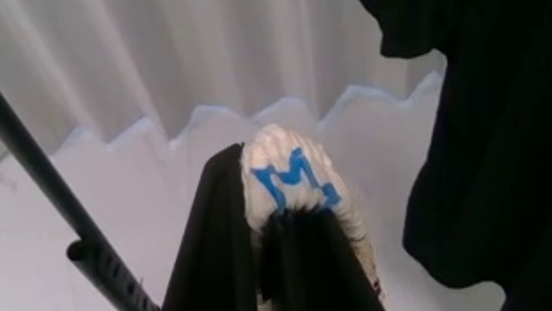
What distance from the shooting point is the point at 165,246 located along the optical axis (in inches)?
53.99

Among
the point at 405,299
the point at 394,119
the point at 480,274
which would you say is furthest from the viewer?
the point at 394,119

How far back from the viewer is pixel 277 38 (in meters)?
1.38

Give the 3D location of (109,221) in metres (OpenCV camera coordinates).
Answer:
(-0.429, 0.170, 1.434)

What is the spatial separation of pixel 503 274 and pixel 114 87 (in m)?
1.05

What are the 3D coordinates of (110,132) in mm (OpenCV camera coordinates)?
(-457, -63, 1552)

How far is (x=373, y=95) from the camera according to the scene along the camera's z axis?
5.075ft

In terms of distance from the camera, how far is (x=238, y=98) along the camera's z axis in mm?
1498

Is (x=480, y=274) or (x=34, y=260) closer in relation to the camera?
(x=480, y=274)

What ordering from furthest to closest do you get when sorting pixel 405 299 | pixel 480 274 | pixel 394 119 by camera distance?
1. pixel 394 119
2. pixel 405 299
3. pixel 480 274

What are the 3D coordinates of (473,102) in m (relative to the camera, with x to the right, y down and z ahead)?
(0.190, -0.051, 0.590)

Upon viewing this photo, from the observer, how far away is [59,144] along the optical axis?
1.58 metres

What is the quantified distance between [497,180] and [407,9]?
0.688ft

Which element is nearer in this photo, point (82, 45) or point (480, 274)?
point (480, 274)

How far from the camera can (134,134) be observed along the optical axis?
158.0cm

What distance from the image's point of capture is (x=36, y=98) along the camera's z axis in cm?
143.8

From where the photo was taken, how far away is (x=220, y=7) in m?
1.25

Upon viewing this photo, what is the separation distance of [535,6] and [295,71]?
1018 mm

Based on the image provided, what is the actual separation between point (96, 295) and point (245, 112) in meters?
0.61

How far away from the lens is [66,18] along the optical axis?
124.5cm

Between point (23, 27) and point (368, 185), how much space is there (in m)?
0.87

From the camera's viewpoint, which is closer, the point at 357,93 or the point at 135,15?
the point at 135,15

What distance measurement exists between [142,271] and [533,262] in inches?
36.05
